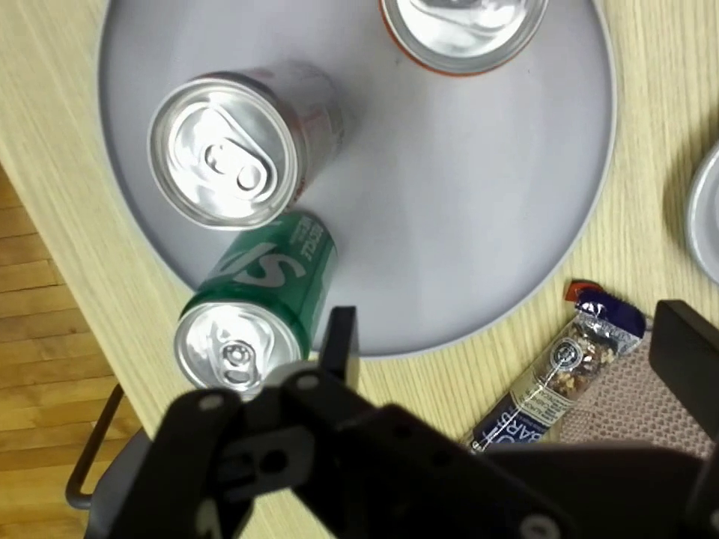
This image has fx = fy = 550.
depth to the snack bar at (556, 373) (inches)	13
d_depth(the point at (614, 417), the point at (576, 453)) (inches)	10
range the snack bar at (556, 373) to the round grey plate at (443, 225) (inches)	4
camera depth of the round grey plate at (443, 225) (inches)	12
